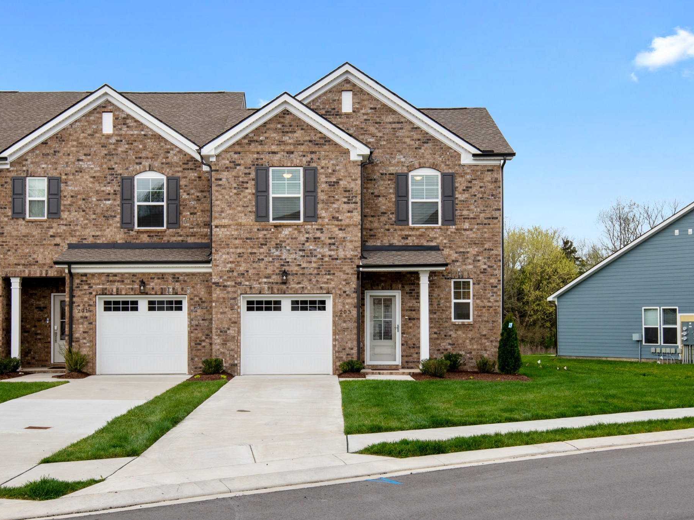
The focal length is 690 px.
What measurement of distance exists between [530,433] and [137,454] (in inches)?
229

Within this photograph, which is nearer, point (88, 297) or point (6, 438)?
point (6, 438)

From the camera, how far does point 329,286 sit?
18823 millimetres

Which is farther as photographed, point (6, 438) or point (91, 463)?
point (6, 438)

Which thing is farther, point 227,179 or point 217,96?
point 217,96

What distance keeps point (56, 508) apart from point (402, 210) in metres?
14.6

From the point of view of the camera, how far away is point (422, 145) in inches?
803

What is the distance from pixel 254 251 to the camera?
61.6 feet

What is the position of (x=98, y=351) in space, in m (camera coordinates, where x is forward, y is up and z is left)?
(19.09, -2.56, 6.91)

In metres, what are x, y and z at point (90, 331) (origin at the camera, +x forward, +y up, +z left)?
(18.99, -1.98, 7.10)

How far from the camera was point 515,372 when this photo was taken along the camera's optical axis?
19.2m

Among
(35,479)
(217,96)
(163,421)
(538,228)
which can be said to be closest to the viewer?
(35,479)

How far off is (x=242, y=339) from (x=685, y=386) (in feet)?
36.5

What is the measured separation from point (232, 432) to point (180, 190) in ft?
35.4

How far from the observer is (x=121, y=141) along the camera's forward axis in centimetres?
2008

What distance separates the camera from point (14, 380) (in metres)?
17.5

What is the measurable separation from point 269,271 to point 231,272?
3.41ft

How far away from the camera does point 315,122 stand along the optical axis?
743 inches

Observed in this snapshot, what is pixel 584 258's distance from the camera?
53044 millimetres

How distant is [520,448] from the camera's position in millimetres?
9861

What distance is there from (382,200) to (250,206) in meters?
3.98

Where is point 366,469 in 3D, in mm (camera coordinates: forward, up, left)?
(8623, -2614, -242)

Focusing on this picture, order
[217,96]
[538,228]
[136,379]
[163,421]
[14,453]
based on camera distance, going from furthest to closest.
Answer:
[538,228] → [217,96] → [136,379] → [163,421] → [14,453]
